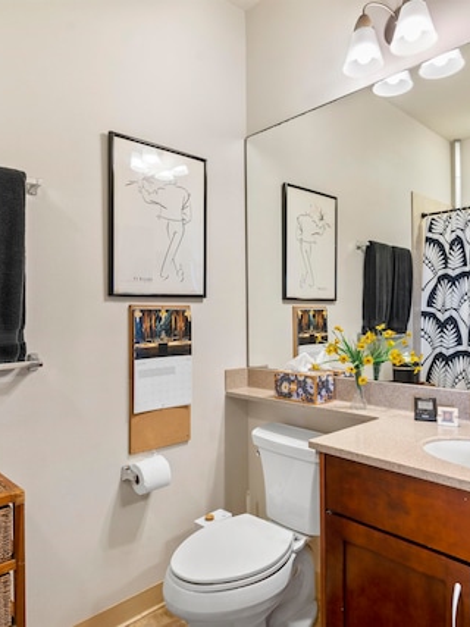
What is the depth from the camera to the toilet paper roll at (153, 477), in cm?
186.0
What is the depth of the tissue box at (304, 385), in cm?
200.6
